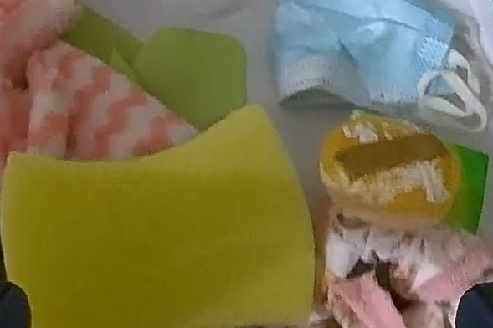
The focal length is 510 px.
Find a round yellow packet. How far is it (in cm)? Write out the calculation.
Position in the image: (385, 170)
Opposite edges: (321, 149), (455, 194)
Size in pixels = √((455 - 321)² + (194 - 149)²) = 141 px
Physical size ≈ 5.0 cm
Depth = focal length × physical size / size in pixels = 510 × 5.0 / 141 = 18.1 cm
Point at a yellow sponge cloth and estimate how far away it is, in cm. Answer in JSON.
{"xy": [129, 260], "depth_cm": 14.6}
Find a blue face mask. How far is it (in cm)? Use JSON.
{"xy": [356, 38], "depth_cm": 22.1}
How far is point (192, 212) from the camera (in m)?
0.155
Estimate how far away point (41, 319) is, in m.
0.136
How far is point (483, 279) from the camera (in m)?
0.164
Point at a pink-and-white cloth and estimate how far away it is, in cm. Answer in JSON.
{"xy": [17, 90], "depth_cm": 18.0}
